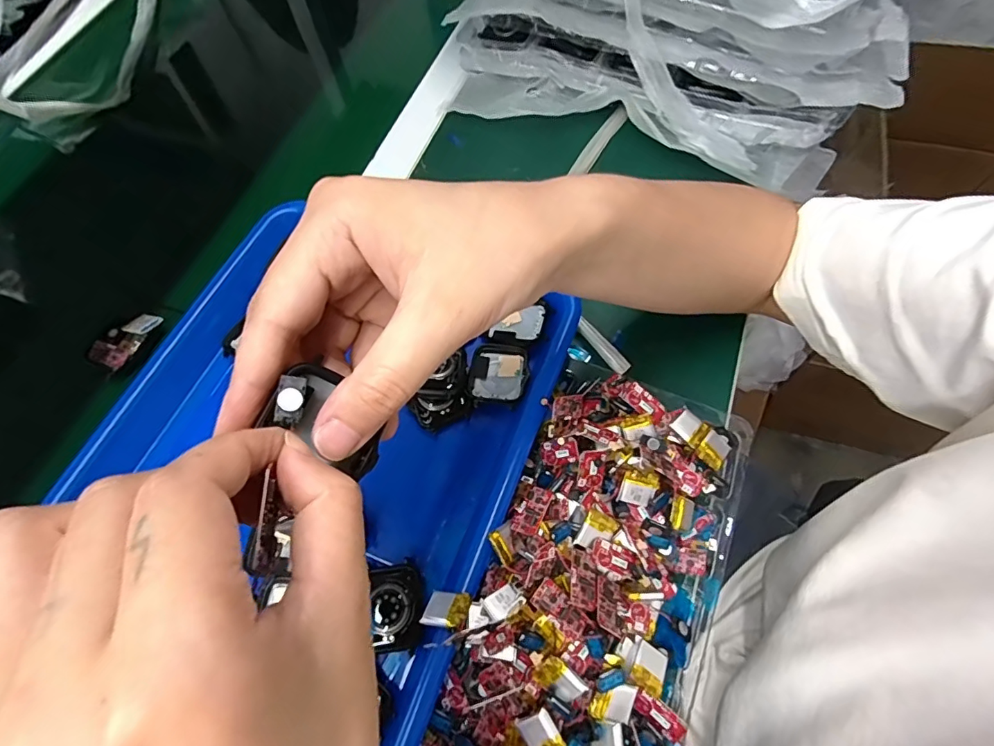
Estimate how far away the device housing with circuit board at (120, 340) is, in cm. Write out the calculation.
Opposite edges: (96, 365), (158, 315)
Physical span ~ 5.9 cm
Apparent span = sqrt((158 - 96)**2 + (365 - 315)**2) = 80 px
Focal length ~ 500 px
Distance = focal length * physical span / apparent span = 500 * 5.9 / 80 = 36.9 cm
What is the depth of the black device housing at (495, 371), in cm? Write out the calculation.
Opposite edges: (468, 374), (528, 374)
Physical span ~ 3.9 cm
Apparent span = 528 - 468 = 60 px
Distance = focal length * physical span / apparent span = 500 * 3.9 / 60 = 32.5 cm
